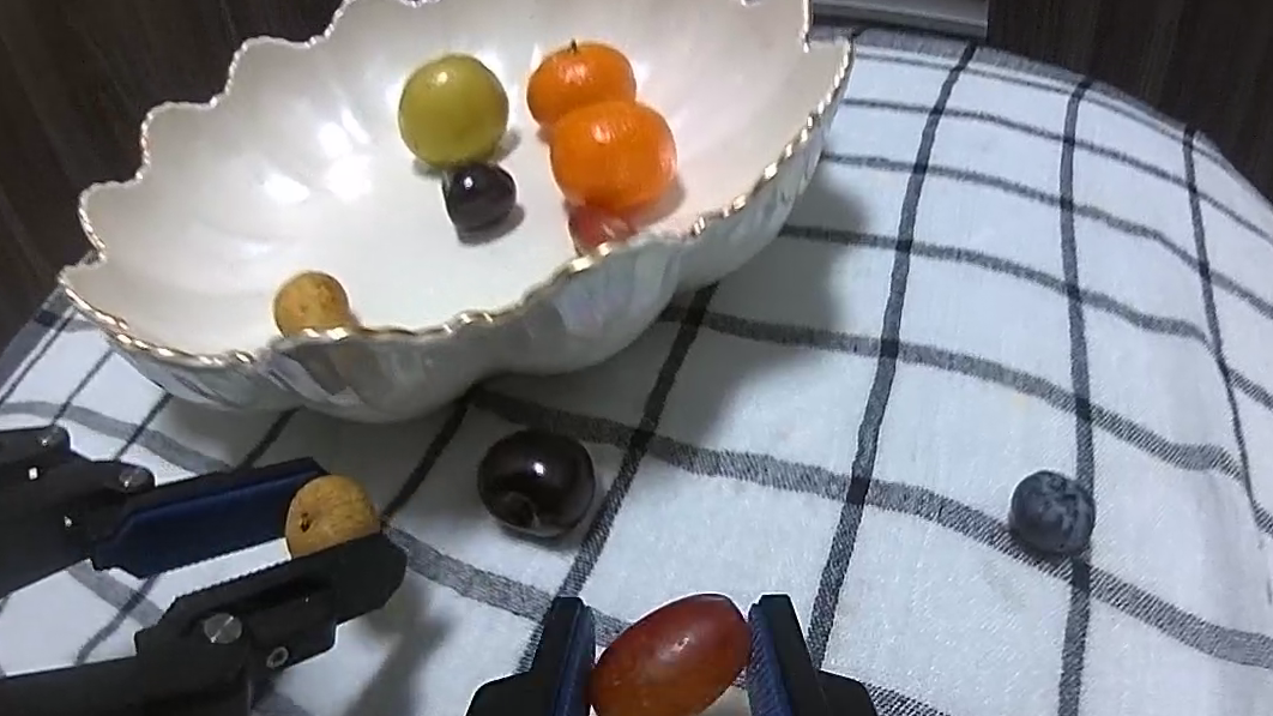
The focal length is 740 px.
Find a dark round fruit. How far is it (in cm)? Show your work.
Pixel: (535, 477)
Endpoints: (480, 466), (592, 499)
Apparent size = √((592 − 480)² + (499 − 466)²) = 117 px
Physical size ≈ 2.9 cm
Distance = focal length × physical size / apparent size = 740 × 2.9 / 117 = 18.3 cm
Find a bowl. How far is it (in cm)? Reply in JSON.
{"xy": [275, 179], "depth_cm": 29.1}
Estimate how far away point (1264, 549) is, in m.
0.139
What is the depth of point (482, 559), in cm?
18.0
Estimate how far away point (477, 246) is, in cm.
25.6
